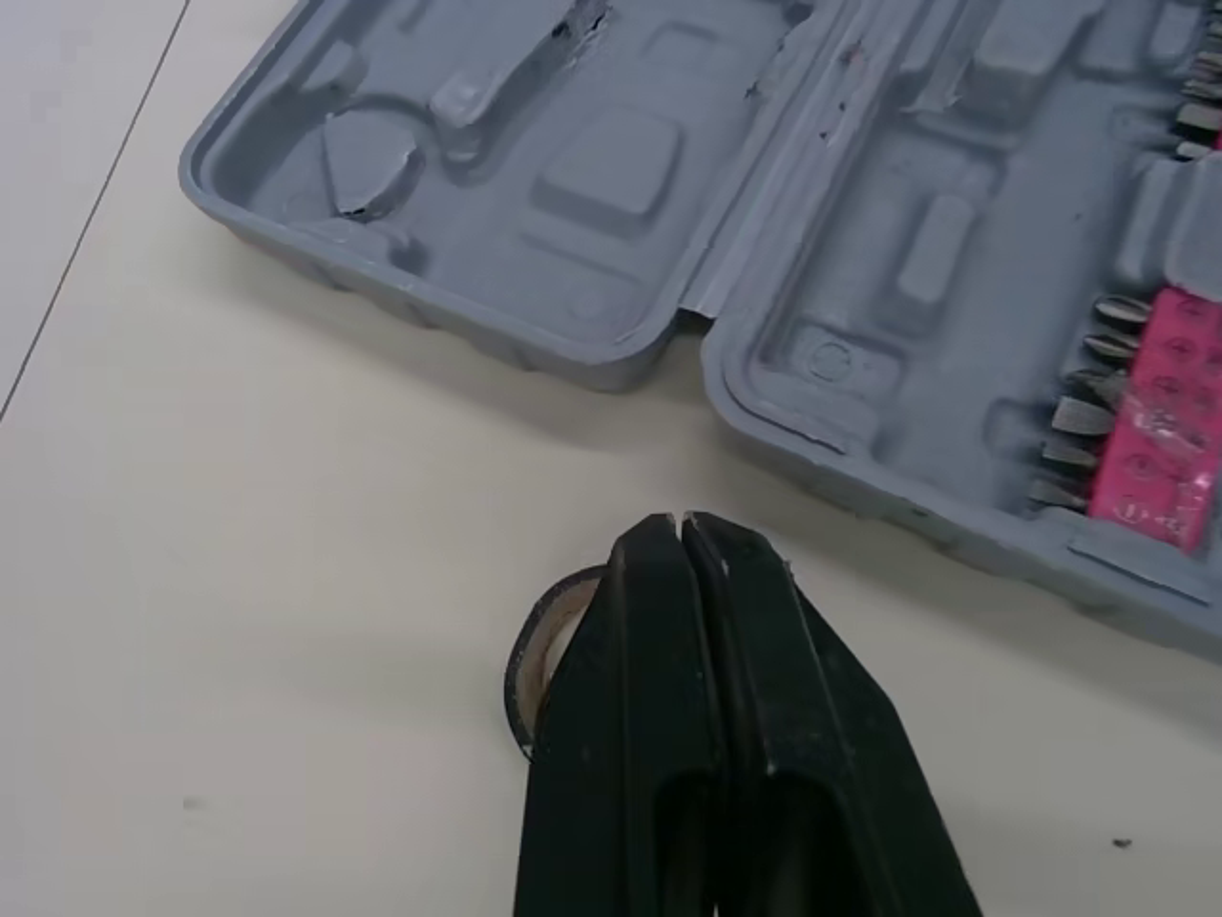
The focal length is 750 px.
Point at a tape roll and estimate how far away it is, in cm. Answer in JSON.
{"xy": [539, 650], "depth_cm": 12.7}
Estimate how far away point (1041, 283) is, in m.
0.146
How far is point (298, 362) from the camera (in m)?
0.166
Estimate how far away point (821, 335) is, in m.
0.142
